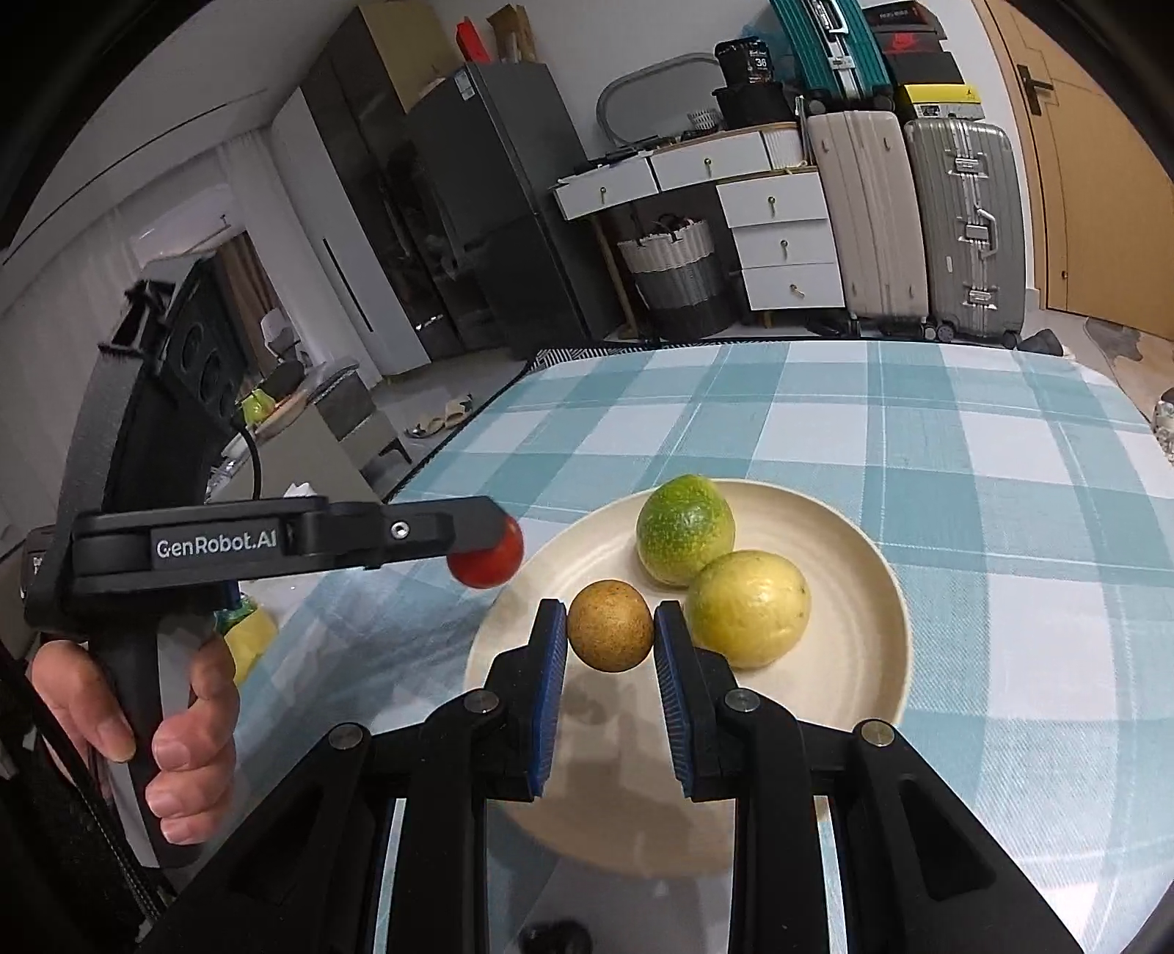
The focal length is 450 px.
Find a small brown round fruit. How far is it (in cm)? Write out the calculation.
Position in the image: (611, 626)
Opposite edges: (610, 579), (610, 673)
Span in pixels = 673 - 579 = 94 px
Actual span ≈ 2.6 cm
Distance from the camera = focal length · actual span / span in pixels = 450 · 2.6 / 94 = 12.4 cm
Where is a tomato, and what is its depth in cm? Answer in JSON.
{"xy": [488, 558], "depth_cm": 16.2}
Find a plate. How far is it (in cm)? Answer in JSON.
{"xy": [866, 661], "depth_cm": 15.4}
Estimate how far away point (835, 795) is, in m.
0.063
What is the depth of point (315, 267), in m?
2.399
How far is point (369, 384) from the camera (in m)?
2.974
